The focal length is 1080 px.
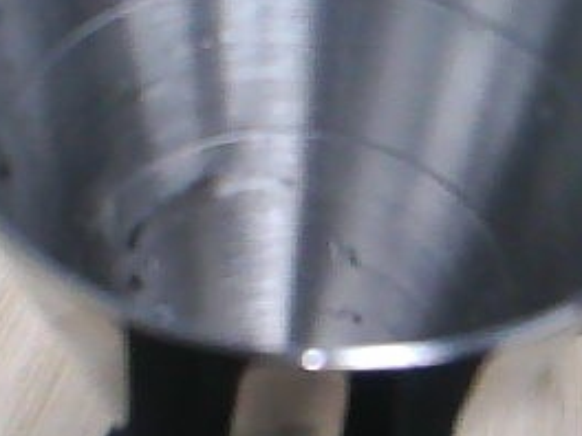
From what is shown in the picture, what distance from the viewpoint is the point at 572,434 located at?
0.726 ft

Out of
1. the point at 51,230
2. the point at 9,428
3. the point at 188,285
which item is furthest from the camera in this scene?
the point at 9,428

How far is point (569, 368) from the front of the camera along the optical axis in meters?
0.233

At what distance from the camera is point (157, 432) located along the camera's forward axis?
82 millimetres

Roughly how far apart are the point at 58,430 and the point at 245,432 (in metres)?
0.145

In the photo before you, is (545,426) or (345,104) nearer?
(345,104)

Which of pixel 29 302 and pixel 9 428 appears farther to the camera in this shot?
pixel 29 302

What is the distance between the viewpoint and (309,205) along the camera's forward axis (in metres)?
0.128

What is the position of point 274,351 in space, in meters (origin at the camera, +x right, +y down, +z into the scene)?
(-0.001, 0.008, 0.067)

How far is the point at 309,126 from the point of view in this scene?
121 millimetres

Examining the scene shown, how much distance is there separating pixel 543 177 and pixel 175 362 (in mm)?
52

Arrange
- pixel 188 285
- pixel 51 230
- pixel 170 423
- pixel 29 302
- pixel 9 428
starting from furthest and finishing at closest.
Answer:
1. pixel 29 302
2. pixel 9 428
3. pixel 188 285
4. pixel 51 230
5. pixel 170 423

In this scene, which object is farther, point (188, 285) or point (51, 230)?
point (188, 285)

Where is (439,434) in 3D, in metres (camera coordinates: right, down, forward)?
(0.011, 0.016, 0.082)

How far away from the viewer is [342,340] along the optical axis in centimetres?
13.1

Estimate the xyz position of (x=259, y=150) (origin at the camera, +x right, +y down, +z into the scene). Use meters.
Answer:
(-0.004, -0.008, 0.122)

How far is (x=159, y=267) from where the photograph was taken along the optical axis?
0.125 meters

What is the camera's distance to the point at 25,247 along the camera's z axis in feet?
0.247

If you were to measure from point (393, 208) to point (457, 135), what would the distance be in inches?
0.49

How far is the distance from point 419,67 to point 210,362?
55 mm

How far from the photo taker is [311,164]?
124 millimetres

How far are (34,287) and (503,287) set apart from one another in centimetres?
5.6
